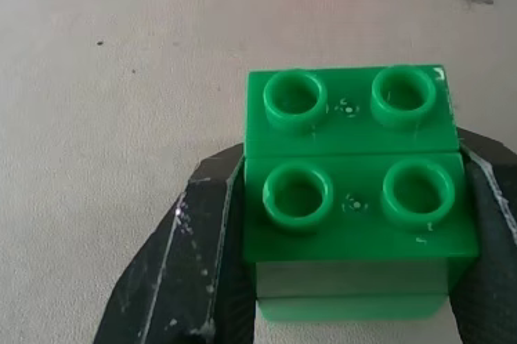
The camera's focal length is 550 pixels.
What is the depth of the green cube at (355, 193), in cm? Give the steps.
Real size ~ 3.3 cm
Edge pixels: (245, 196), (469, 190)
Apparent size = sqrt((469 - 245)**2 + (196 - 190)**2) = 224 px
Distance = focal length * real size / apparent size = 550 * 3.3 / 224 = 8.1 cm
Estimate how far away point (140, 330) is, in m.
0.061
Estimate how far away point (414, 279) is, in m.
0.079
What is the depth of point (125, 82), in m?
0.142
